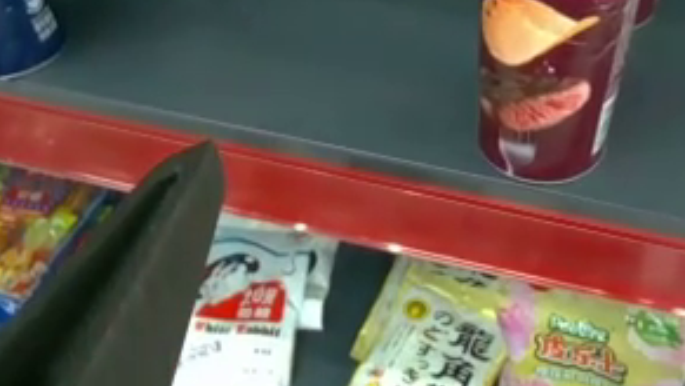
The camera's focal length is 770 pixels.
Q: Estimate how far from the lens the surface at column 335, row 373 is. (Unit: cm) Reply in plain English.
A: The range from the camera to the surface at column 335, row 373 is 78.1 cm.
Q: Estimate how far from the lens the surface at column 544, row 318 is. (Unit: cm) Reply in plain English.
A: The range from the camera to the surface at column 544, row 318 is 62.8 cm.
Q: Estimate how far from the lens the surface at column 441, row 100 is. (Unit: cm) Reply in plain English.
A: The range from the camera to the surface at column 441, row 100 is 42.2 cm.
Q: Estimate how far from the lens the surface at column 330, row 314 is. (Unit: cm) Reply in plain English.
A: The range from the camera to the surface at column 330, row 314 is 82.7 cm.
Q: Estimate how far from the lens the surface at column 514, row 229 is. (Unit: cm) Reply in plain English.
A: The range from the camera to the surface at column 514, row 229 is 37.0 cm.
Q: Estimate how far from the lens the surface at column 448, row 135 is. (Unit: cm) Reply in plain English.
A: The range from the camera to the surface at column 448, row 135 is 40.0 cm.
